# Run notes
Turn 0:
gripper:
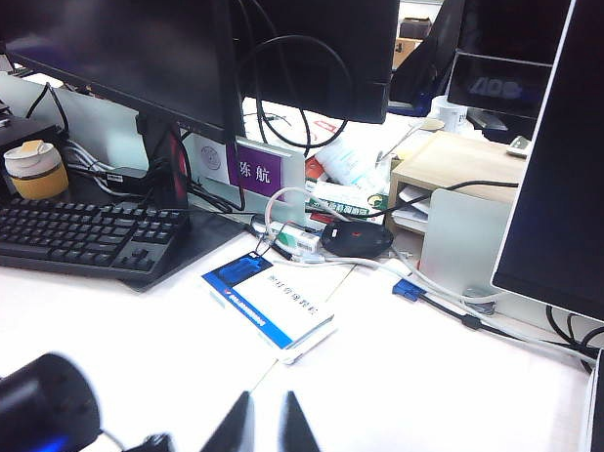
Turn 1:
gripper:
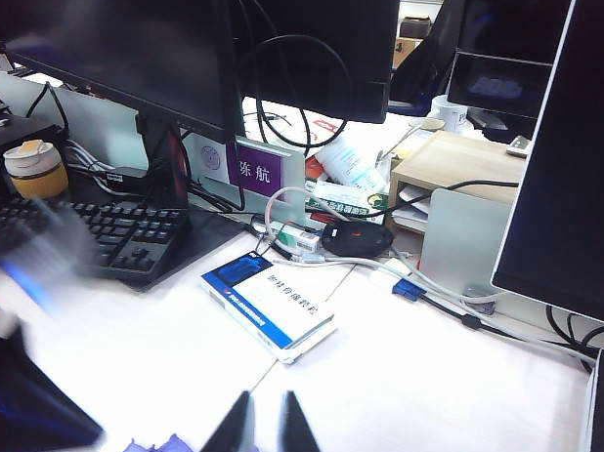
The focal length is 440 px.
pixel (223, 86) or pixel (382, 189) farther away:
pixel (382, 189)
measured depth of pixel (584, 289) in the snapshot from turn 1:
14.1 in
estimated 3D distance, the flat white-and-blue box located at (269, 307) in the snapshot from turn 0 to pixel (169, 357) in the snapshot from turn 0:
5.3 in
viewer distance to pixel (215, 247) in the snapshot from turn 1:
28.7 in
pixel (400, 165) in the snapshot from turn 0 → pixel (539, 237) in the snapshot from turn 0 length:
13.6 in
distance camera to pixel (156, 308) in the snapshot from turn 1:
24.4 in
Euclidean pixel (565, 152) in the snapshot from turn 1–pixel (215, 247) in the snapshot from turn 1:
21.0 in
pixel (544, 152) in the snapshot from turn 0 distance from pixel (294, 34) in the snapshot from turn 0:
18.9 in
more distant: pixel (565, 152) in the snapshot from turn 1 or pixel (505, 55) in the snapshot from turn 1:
pixel (505, 55) in the snapshot from turn 1
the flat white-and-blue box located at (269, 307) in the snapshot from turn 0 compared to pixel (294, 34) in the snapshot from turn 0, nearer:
the flat white-and-blue box located at (269, 307) in the snapshot from turn 0
